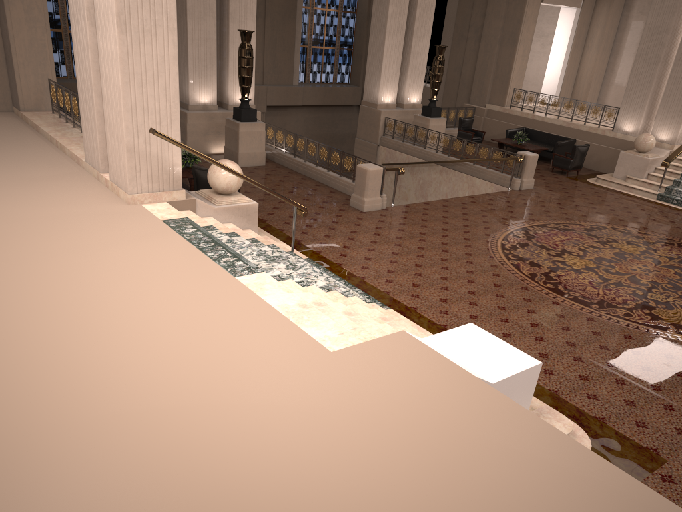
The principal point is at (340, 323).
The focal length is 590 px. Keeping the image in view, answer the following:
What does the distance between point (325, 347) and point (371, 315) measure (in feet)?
5.00

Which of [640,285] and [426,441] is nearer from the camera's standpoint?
[426,441]

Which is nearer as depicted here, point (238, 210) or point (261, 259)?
point (261, 259)

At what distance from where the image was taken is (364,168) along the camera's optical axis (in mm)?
10937

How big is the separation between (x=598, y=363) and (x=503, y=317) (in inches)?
52.3

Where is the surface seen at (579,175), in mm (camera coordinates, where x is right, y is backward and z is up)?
(6566, -16135, 4077)

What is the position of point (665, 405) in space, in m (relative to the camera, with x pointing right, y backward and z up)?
(3.40, -6.14, -0.85)

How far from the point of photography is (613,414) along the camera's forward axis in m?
5.90

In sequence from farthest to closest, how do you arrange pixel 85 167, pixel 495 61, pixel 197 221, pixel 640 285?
pixel 495 61, pixel 640 285, pixel 85 167, pixel 197 221

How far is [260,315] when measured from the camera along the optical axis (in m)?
4.99

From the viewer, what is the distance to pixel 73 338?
4378 millimetres

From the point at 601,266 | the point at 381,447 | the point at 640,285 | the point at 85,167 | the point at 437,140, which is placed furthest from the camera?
the point at 437,140

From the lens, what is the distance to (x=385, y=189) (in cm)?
1741

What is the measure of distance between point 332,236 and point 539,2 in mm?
13449

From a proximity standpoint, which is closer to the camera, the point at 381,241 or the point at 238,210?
the point at 238,210

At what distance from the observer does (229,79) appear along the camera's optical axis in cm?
1399

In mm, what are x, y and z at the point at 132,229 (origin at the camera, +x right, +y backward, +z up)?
(-2302, -6491, 1036)

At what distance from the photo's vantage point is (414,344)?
15.7 feet

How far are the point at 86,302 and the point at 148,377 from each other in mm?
1303

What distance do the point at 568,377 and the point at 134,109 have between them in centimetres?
579

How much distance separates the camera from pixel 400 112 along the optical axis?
679 inches

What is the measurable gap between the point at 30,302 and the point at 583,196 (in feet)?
41.7

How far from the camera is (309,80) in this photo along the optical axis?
77.3ft
